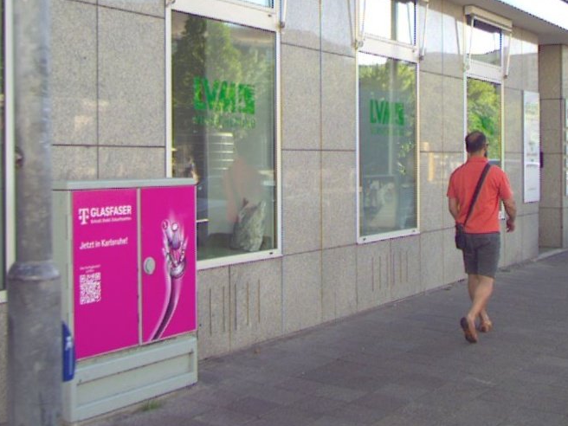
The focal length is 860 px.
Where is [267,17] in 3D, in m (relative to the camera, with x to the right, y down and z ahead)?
(-0.14, -1.53, 6.92)

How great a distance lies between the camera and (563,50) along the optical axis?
46.6 feet

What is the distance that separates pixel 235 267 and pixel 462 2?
536cm

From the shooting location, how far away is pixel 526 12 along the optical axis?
38.4ft

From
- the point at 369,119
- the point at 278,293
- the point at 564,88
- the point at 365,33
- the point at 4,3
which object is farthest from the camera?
the point at 564,88

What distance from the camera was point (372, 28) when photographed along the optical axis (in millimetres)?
9778

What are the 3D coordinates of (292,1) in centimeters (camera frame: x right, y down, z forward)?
(7, -173, 722)

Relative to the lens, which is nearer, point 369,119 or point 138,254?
point 138,254

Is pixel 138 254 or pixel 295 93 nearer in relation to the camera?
pixel 138 254

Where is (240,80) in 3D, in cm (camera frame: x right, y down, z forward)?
(-38, -111, 739)

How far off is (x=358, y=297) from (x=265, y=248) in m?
1.67

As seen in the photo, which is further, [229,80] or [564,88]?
[564,88]

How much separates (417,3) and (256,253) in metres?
3.85

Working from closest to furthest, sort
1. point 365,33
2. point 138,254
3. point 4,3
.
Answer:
point 4,3
point 138,254
point 365,33

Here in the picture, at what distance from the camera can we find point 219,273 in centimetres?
646

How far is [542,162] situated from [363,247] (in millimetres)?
5660

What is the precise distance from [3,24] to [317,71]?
3405 millimetres

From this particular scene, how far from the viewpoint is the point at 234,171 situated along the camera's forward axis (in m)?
7.47

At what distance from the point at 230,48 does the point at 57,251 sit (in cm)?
312

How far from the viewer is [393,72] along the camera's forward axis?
9671 mm

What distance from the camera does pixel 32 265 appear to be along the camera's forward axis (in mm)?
4945

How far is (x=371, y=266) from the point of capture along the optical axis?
28.0ft

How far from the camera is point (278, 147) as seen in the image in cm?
712
